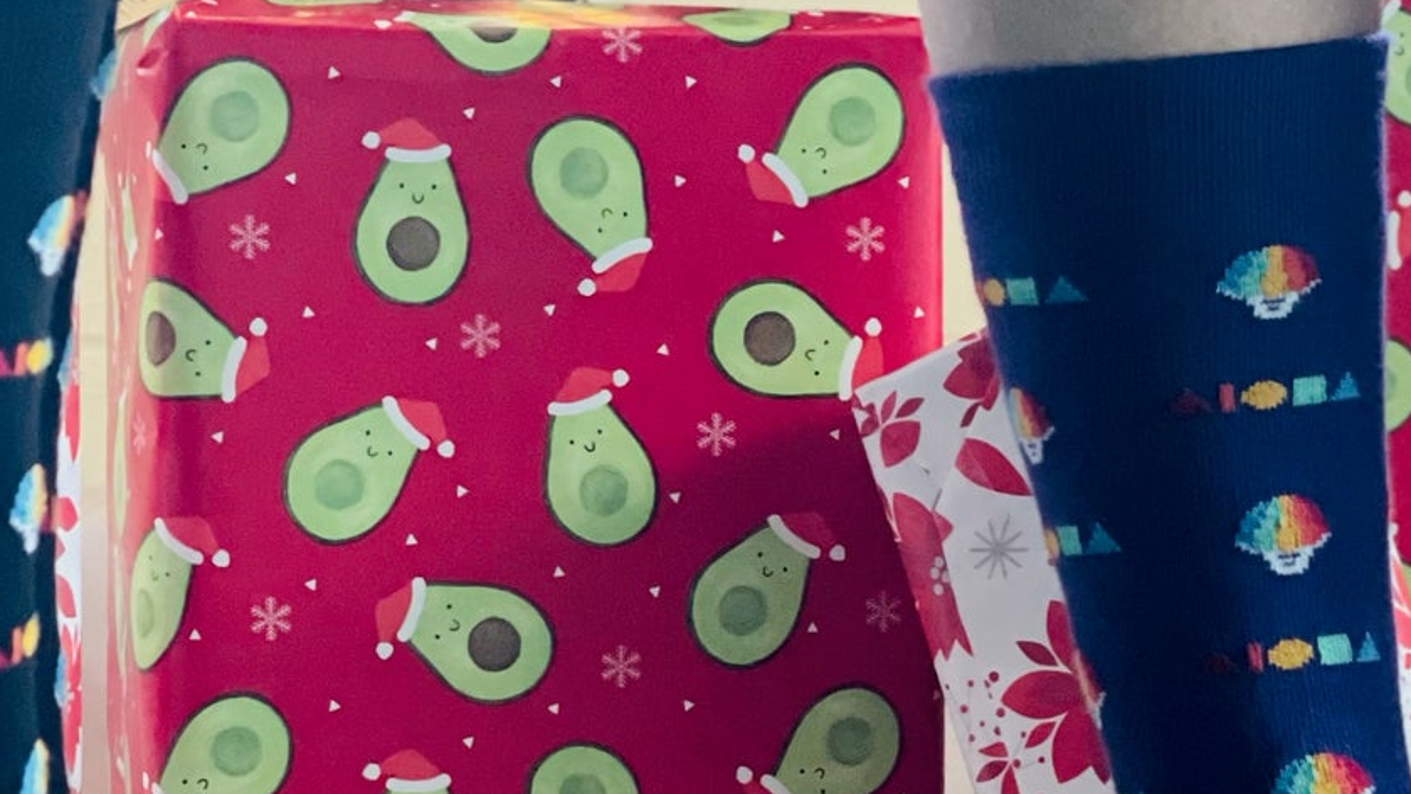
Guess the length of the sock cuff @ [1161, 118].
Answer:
103 mm
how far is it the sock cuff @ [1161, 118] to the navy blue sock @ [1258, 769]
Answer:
156 mm
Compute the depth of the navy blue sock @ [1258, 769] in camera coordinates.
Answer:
928 mm
